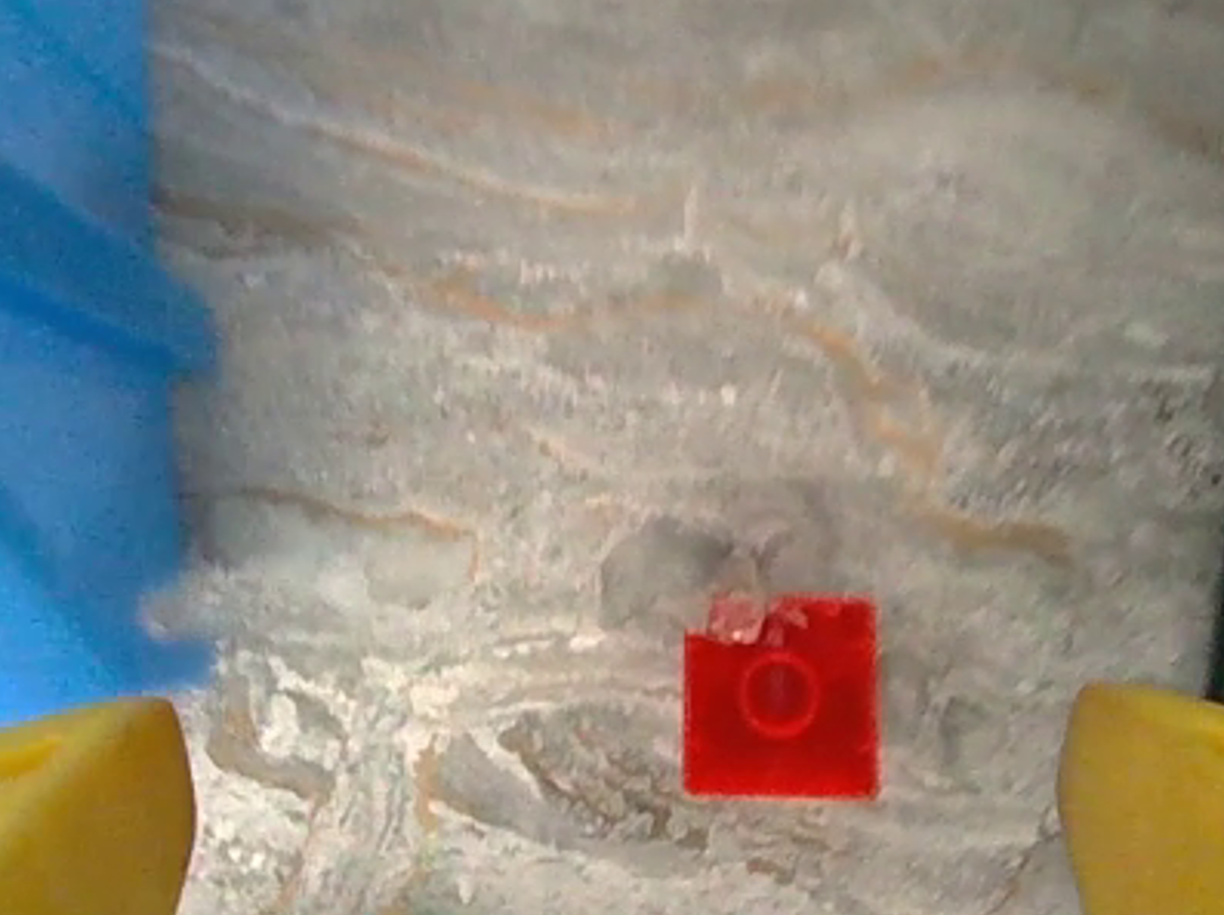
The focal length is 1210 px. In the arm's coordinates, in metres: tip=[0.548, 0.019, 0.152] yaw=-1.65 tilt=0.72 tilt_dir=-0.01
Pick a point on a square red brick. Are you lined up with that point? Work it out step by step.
Square red brick: at (784, 703)
Going straight down, the gripper lands at: (666, 691)
Gap right in the image ≈ 0.020 m
Gap up in the image ≈ -0.001 m
Image right, in the arm's axes = (cos(yaw), sin(yaw)) = (cos(-1.65), sin(-1.65)) = (-0.079, -0.997)
Image up, in the arm's axes = (-sin(yaw), cos(yaw)) = (0.997, -0.079)
Move = gap right × image right + gap up × image up = 0.020 × (-0.079, -0.997) + (-0.001) × (0.997, -0.079) = (-0.003, -0.020) m
New position = tip + move = (0.548, 0.019) + (-0.003, -0.020) = (0.545, -0.001) m
Distance to move = √((-0.003)² + (-0.020)²) = 0.02022 m
Lined up (within 0.02 m)? 0.02022 ≥ 0.02, so no
